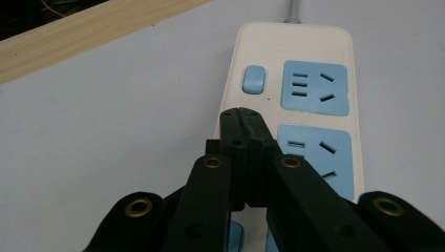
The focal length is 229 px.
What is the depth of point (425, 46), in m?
0.17
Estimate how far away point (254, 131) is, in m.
0.09
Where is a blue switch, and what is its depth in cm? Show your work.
Position in the image: (254, 79)
Opposite edges: (244, 78), (264, 81)
Apparent size = sqrt((264 - 244)^2 + (81 - 78)^2) = 20 px
Physical size: about 1.1 cm
Distance from the camera = focal length * physical size / apparent size = 229 * 1.1 / 20 = 12.6 cm
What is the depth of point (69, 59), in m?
0.20
